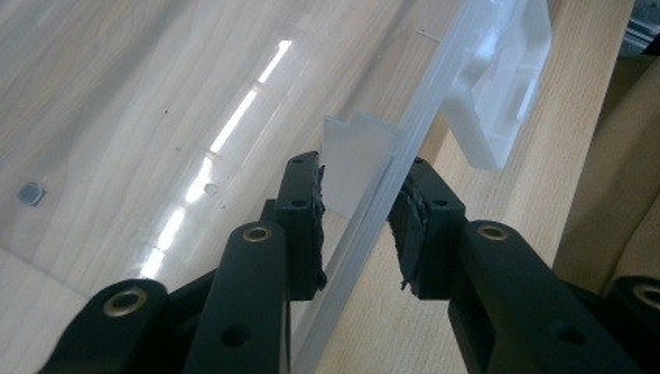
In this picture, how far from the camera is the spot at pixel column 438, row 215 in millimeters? 78
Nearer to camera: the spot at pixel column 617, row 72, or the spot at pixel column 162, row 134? spot at pixel column 162, row 134
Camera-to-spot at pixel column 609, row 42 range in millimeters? 206
